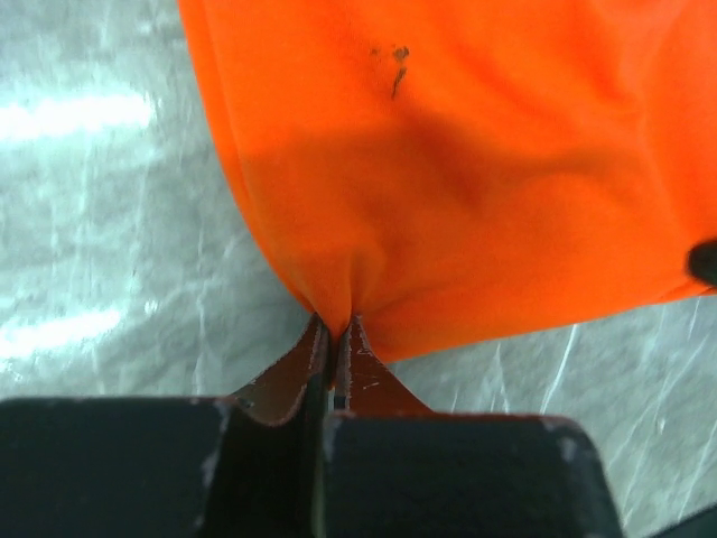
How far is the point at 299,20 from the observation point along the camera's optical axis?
12.8 centimetres

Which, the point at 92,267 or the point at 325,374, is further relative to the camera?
the point at 92,267

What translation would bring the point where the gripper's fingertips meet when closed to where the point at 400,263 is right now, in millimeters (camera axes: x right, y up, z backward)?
(21, 20, -4)

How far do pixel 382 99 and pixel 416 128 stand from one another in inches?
0.57

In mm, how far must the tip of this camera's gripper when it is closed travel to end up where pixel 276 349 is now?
24

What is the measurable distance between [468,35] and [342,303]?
9.6 centimetres

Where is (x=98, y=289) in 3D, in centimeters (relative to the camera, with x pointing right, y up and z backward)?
(-7.7, -0.5, -13.0)

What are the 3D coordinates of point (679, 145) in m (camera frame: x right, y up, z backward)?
(0.131, 0.051, -0.176)

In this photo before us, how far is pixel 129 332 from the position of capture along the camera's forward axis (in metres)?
0.135

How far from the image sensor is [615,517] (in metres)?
0.030

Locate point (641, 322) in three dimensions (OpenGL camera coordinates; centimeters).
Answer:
(13.6, -2.4, -20.7)

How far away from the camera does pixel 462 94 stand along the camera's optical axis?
0.474 ft

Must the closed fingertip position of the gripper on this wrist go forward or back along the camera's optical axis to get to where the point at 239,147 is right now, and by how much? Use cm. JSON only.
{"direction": "back", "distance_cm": 1.9}

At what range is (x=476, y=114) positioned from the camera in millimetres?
146

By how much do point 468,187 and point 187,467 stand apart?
140 millimetres

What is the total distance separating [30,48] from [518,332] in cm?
18.0

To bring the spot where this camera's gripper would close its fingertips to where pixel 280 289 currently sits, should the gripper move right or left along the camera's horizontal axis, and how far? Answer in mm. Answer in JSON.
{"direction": "left", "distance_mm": 20}

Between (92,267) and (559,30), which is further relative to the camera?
(559,30)

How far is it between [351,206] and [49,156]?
3.42 inches

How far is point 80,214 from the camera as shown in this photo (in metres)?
0.124

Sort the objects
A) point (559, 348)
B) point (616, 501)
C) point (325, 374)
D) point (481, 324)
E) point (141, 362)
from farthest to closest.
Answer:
point (616, 501), point (559, 348), point (481, 324), point (141, 362), point (325, 374)

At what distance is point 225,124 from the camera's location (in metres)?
0.129

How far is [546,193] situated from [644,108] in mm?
55

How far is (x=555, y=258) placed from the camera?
0.554 ft

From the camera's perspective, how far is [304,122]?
0.135 m

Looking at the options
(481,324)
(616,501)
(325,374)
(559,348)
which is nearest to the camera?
(325,374)

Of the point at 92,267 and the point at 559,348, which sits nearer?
the point at 92,267
